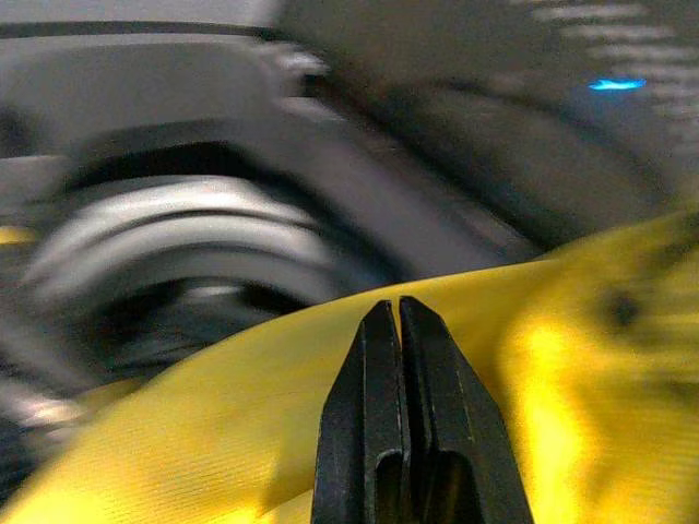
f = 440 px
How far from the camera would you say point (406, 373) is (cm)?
9 cm

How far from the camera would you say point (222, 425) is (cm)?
11 cm

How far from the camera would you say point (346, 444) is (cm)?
7 cm

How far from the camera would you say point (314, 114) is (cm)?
39 cm

